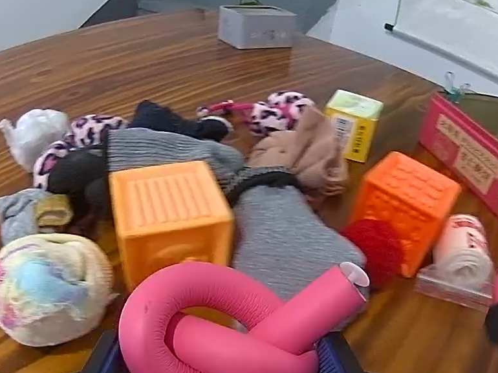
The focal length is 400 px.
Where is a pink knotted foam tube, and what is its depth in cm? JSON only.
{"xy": [210, 357], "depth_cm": 10.8}
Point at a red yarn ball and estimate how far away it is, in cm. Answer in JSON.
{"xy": [375, 250], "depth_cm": 20.3}
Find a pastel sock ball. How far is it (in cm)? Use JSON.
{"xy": [48, 289], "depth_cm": 15.6}
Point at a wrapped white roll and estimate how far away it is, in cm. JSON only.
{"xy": [465, 256], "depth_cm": 20.3}
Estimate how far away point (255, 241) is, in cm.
19.1
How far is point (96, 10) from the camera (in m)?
1.691
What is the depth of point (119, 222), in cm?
18.1
